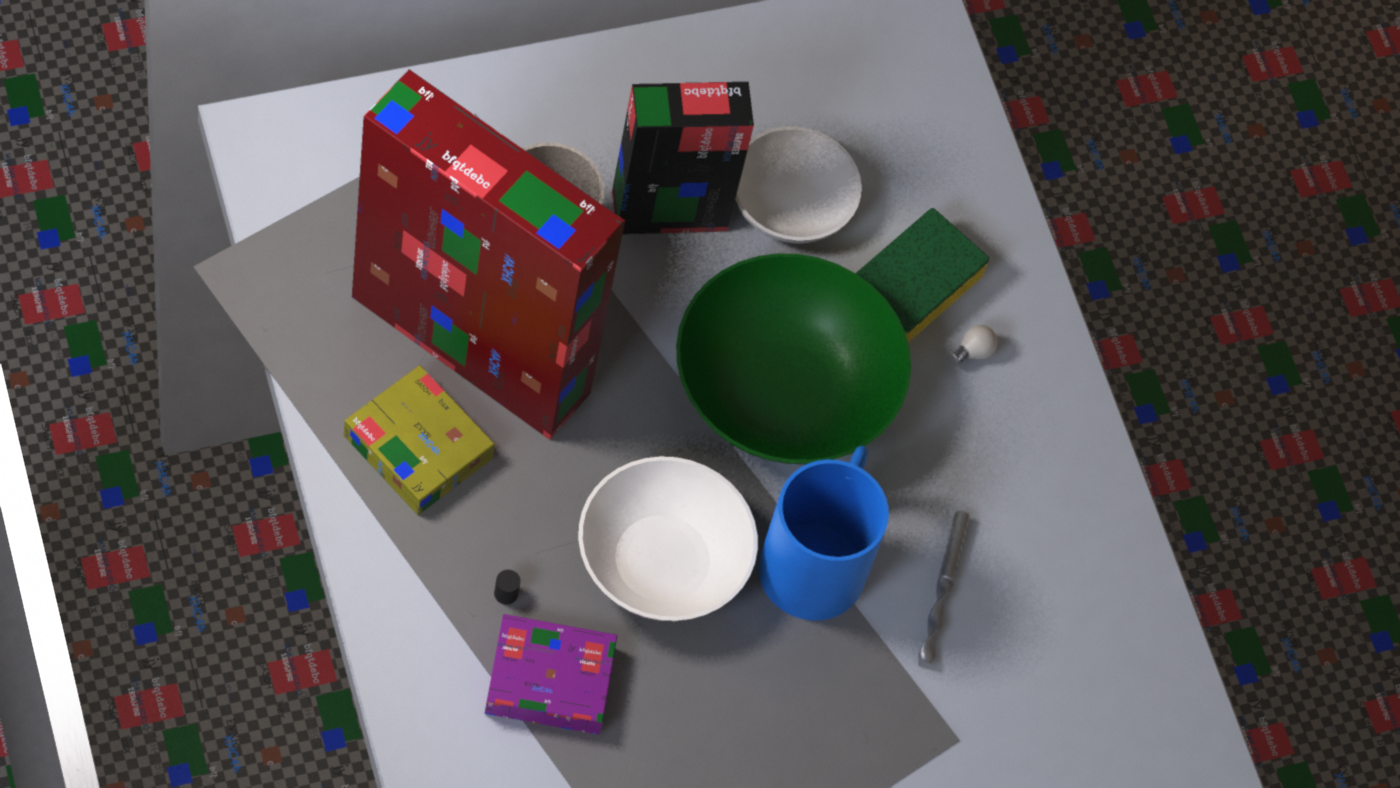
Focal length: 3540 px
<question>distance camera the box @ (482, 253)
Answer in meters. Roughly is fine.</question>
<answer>Along the camera's viewing axis, the box @ (482, 253) is 2.5 metres out.</answer>
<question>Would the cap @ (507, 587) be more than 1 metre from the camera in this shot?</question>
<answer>yes</answer>
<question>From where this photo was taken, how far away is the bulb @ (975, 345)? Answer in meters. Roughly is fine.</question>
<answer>From the viewpoint of this photo, the bulb @ (975, 345) is 2.7 metres away.</answer>
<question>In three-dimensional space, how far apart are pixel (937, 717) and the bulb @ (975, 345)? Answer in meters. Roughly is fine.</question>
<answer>From pixel (937, 717) to the bulb @ (975, 345) it is 0.3 metres.</answer>
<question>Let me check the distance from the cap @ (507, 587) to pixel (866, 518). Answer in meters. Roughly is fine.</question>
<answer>The direct distance between the cap @ (507, 587) and pixel (866, 518) works out to 0.3 metres.</answer>
